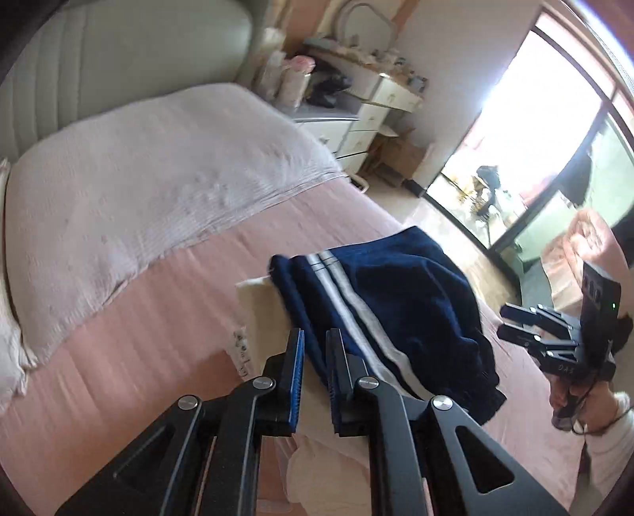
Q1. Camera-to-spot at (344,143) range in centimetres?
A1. The camera is separated from the spot at (344,143) by 102.7cm.

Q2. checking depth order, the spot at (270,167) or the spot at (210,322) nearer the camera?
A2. Of the spot at (270,167) and the spot at (210,322), the camera is closer to the spot at (210,322).

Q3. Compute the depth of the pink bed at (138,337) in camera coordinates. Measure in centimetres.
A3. The pink bed at (138,337) is at a depth of 21.5cm.

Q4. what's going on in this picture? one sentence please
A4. a gripper's two black jaws reach over a bed in a bedroom toward some folded fabric, while a person's hand holds another black gripper device on the right.

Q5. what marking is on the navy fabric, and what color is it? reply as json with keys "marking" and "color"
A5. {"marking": "stripes", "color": "white"}

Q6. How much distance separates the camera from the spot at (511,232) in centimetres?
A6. Along the camera's viewing axis, the spot at (511,232) is 162.3cm out.

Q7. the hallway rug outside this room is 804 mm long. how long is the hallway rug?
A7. 804 mm

